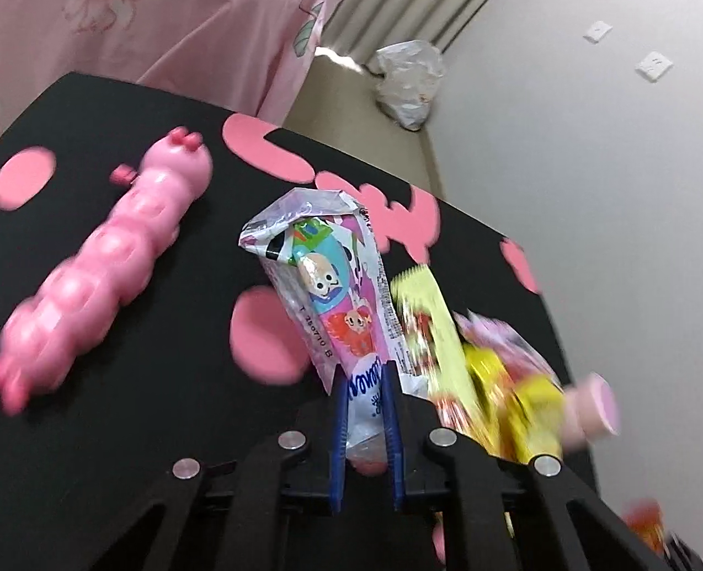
Tell me if the pink caterpillar toy @ (106, 267) is beyond 19 centimetres from the camera. Answer yes or no. no
Tell me if the silvery cartoon wrapper @ (327, 273) is beyond 8 centimetres from the camera. Answer yes or no. yes
Tell me if point (255, 122) is beyond 10 centimetres from the camera. Answer yes or no. yes
Tell me if point (419, 533) is beyond 8 centimetres from the camera. Answer yes or no. yes
Tell me if point (218, 271) is beyond 12 centimetres from the camera. Answer yes or no. yes
